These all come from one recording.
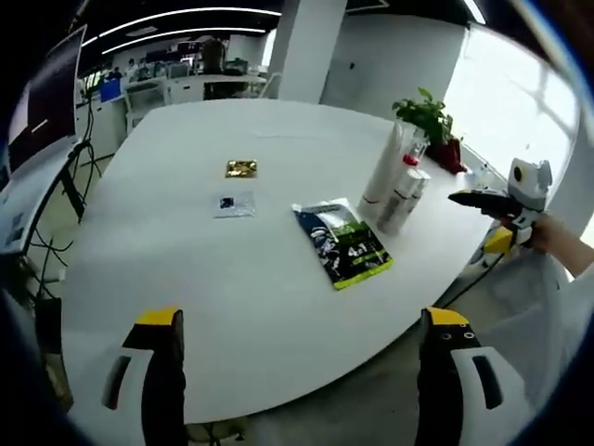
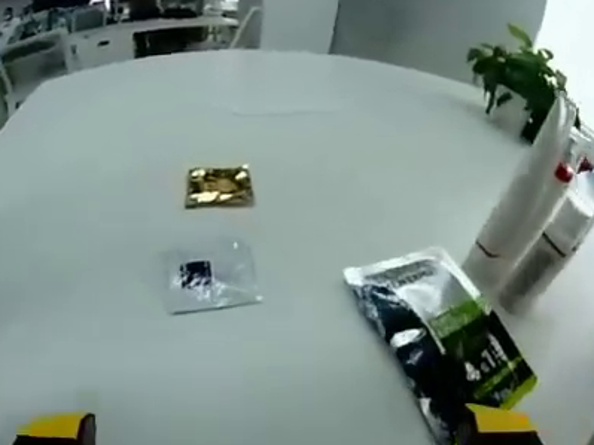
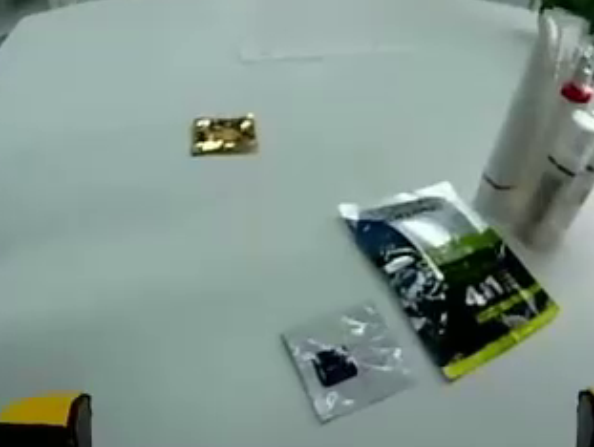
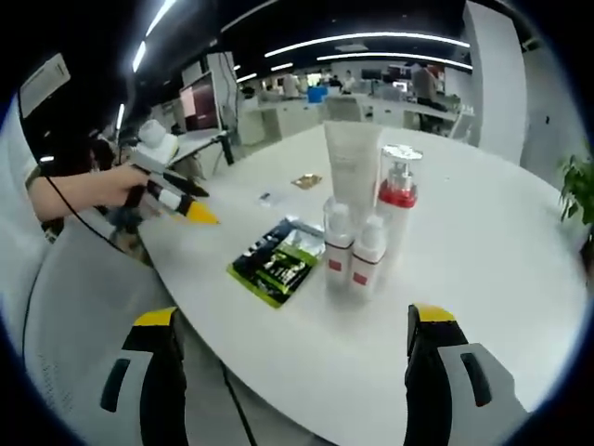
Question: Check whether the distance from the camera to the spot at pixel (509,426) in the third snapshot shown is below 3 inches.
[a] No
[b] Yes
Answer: a

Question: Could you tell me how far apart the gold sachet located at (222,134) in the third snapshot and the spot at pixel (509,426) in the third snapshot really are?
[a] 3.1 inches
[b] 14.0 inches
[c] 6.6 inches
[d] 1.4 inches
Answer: b

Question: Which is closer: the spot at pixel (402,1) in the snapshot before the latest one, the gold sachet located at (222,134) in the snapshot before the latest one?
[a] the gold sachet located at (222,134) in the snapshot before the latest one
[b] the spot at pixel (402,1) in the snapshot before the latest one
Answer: a

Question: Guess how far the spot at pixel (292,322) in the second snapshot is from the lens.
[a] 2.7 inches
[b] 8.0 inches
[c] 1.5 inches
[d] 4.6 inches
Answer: b

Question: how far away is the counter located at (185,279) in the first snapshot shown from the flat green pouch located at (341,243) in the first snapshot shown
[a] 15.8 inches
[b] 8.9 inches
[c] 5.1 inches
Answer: b

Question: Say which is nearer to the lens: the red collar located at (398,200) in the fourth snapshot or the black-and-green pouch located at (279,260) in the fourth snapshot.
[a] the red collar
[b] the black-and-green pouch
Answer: a

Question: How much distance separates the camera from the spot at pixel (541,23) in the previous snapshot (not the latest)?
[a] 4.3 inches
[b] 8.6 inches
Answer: b

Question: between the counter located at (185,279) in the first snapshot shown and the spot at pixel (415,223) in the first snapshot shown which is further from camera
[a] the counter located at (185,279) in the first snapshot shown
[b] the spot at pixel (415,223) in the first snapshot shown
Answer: b

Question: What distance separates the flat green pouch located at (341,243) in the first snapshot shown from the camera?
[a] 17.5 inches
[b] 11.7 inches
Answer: b

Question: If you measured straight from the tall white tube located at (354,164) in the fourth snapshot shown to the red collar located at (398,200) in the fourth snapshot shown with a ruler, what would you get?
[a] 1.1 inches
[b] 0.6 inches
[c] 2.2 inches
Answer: c

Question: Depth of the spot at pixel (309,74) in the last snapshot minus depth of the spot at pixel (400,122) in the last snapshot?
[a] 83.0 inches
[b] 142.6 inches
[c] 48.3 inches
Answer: a

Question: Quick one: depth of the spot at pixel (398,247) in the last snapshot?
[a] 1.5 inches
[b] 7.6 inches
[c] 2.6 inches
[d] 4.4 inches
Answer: b

